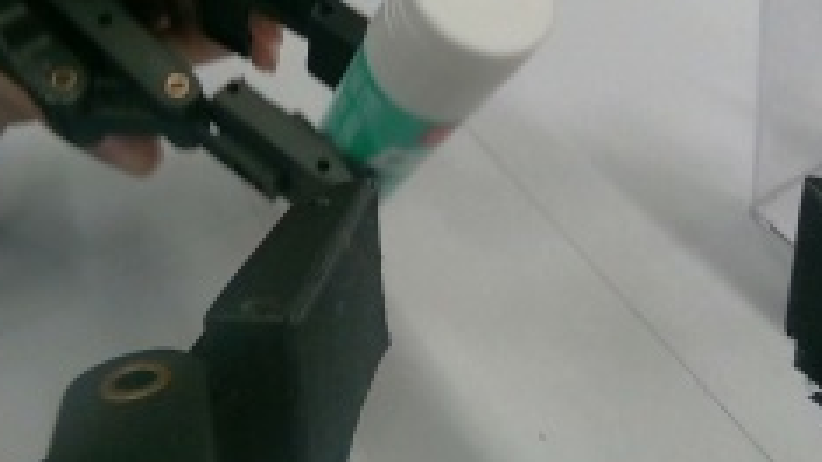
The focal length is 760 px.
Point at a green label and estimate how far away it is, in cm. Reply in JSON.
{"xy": [379, 134], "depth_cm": 15.5}
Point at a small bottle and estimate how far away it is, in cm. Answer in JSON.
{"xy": [452, 61], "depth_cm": 13.3}
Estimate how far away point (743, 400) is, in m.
0.215
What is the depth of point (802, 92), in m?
0.208
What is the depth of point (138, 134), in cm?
17.2
